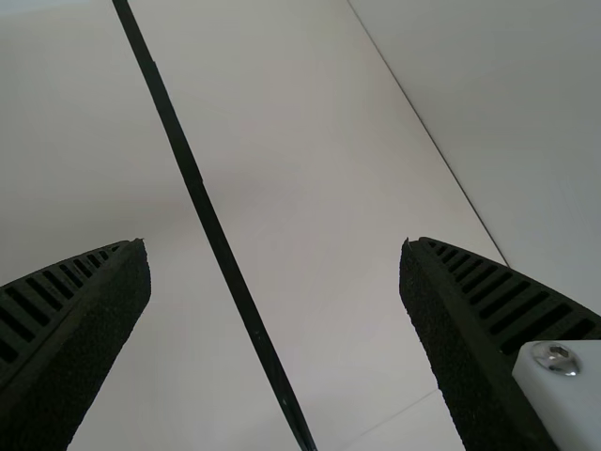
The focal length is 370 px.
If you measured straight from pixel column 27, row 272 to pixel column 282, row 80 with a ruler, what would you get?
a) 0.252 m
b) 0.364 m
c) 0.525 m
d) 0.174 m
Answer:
b
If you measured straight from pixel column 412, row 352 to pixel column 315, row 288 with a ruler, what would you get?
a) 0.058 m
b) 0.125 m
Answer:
b
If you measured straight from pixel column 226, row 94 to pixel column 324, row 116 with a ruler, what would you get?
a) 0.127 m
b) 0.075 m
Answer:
a
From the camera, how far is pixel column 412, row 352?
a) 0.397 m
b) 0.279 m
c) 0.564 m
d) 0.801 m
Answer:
a
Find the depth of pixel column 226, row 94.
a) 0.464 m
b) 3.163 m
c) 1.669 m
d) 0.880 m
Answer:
a
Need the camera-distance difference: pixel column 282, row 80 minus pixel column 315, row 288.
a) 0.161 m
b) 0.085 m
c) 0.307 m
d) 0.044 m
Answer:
b
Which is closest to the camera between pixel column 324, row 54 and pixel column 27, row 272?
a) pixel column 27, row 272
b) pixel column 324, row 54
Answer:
a
